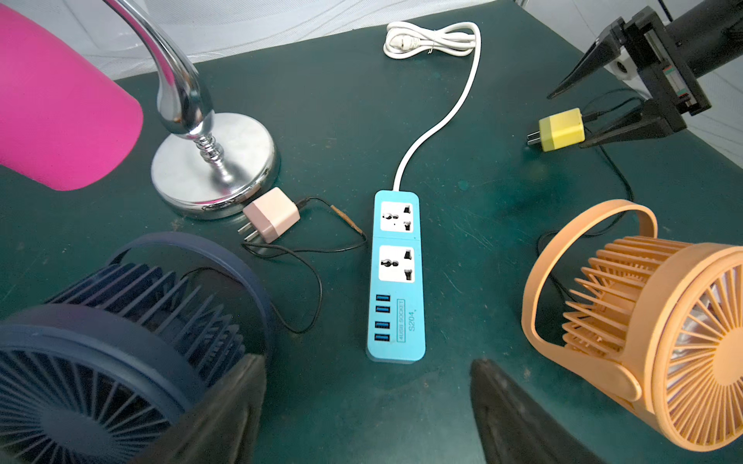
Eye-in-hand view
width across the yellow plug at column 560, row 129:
1.6 in.
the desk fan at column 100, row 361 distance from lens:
4.8 in.
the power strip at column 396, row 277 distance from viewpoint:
9.4 in.
